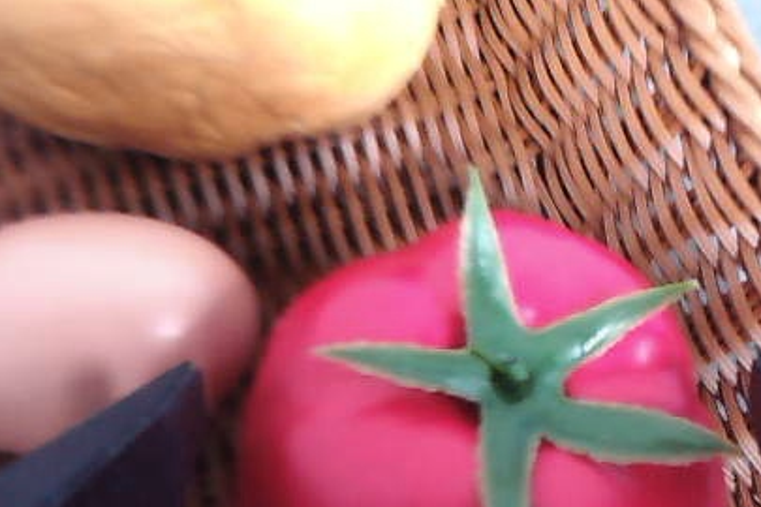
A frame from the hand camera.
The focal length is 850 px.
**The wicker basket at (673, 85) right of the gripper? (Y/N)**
Y

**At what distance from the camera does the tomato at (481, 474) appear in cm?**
11.4

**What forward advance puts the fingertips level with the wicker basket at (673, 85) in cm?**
6.2

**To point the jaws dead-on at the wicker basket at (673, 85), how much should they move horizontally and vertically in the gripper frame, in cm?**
3.8 right, 2.8 up

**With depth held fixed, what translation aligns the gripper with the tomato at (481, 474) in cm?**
0.1 left, 0.6 down

